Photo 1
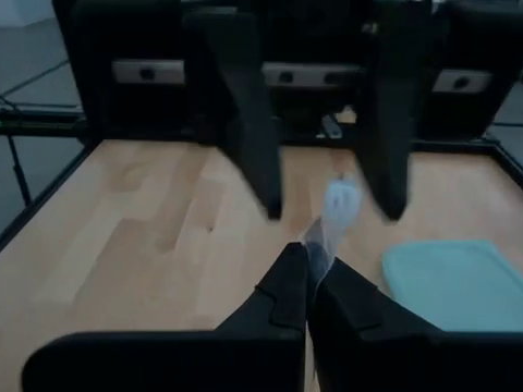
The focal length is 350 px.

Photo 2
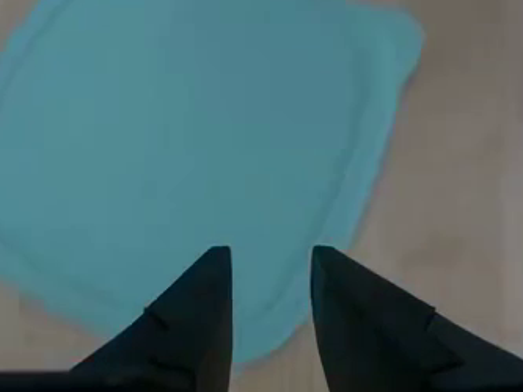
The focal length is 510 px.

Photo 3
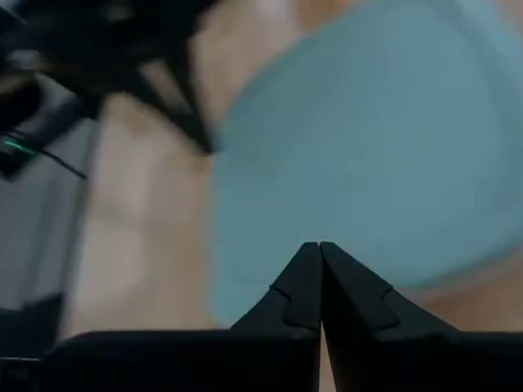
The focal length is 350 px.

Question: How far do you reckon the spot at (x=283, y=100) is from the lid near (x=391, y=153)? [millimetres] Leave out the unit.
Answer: 124

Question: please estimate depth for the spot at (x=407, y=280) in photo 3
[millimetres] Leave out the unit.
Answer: 186

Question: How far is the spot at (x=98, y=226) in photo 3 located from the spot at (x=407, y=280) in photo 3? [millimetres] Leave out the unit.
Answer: 356

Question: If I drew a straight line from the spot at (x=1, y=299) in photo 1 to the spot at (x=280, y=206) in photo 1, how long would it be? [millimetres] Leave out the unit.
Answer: 394

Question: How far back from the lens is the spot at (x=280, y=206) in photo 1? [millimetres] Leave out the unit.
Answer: 112

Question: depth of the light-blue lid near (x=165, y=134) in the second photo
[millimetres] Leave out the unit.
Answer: 205

